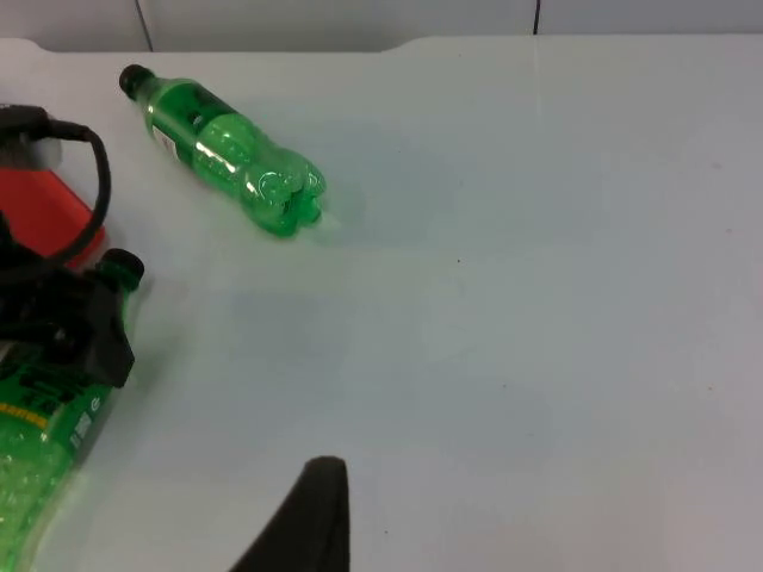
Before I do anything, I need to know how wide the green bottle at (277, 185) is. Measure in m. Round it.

About 0.06 meters across.

